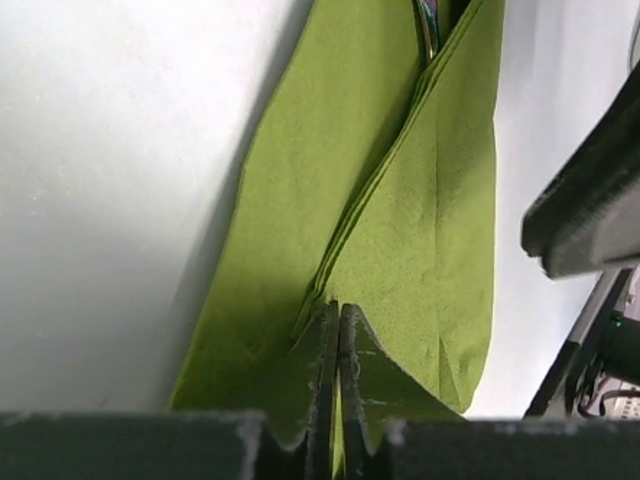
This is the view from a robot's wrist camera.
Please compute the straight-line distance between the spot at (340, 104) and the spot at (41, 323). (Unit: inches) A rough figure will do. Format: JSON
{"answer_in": 3}
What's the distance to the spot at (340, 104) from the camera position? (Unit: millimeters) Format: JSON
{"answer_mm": 134}
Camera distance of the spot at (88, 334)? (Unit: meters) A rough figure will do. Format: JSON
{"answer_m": 0.10}
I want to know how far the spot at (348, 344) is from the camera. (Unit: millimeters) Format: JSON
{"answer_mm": 111}
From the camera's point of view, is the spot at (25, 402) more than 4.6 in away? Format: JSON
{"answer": false}
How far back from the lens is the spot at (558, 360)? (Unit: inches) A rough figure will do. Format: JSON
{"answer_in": 18}
